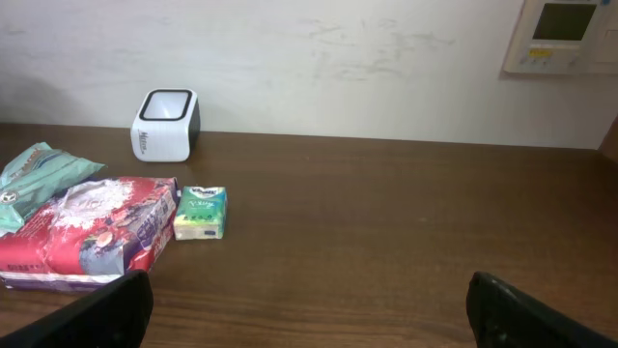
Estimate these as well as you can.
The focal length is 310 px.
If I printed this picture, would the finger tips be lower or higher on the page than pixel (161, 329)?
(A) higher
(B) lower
(A) higher

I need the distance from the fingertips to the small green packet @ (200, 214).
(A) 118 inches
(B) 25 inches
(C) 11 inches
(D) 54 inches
(C) 11 inches

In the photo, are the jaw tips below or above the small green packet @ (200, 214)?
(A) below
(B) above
(A) below

